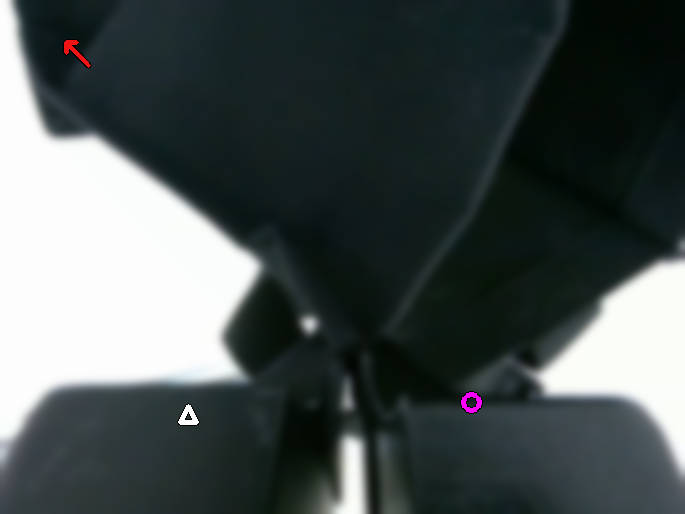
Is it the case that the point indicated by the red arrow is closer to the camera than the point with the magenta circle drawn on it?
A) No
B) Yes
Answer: A
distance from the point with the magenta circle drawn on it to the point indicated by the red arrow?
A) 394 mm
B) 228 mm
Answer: B
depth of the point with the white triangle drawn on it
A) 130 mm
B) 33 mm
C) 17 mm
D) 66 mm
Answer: B
